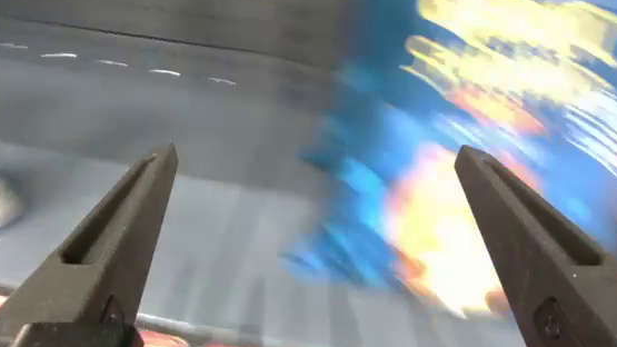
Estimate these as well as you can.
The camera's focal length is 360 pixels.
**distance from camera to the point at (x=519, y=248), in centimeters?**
I'd estimate 9.1 centimeters.

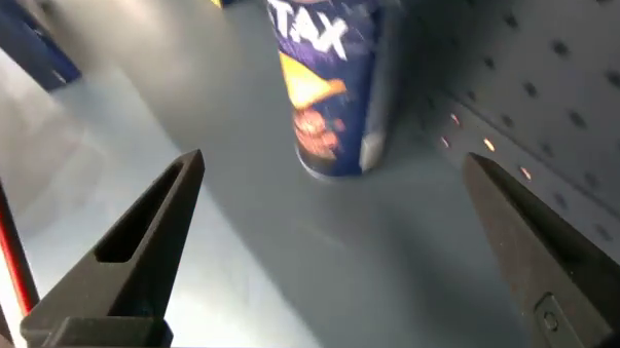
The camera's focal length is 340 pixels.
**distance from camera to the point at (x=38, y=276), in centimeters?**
I'd estimate 23.9 centimeters.

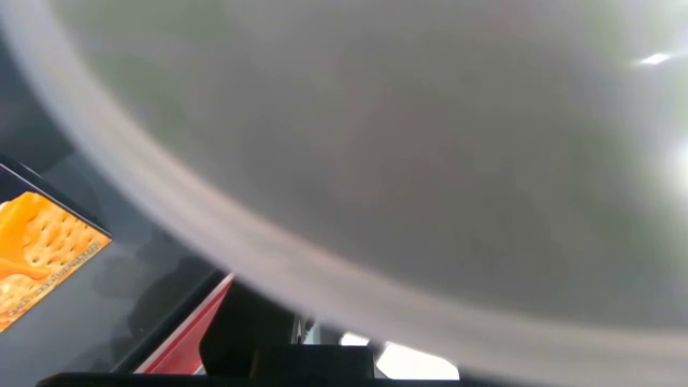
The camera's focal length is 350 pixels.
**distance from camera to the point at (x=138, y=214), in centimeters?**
I'd estimate 22.1 centimeters.

